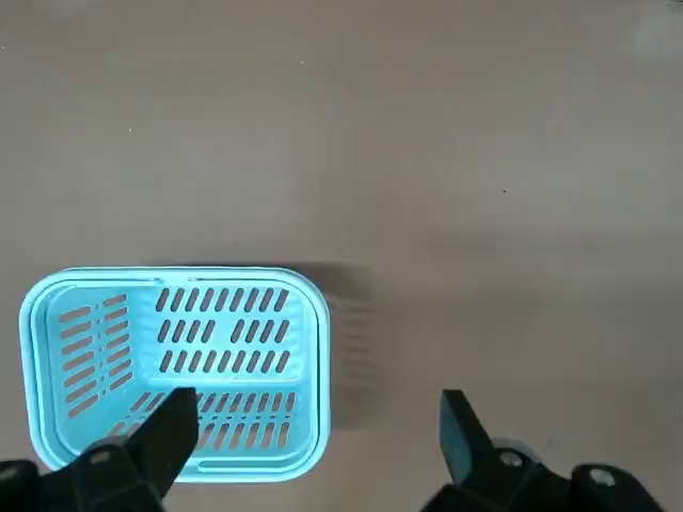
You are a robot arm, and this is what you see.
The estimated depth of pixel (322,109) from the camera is 57 cm.
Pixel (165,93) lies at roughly 57 cm from the camera.
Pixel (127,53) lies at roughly 56 cm from the camera.
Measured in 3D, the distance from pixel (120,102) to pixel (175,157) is 11 cm.
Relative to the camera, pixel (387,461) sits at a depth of 64 cm.
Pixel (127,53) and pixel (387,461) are 70 cm apart.
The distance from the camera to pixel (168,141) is 58 cm.
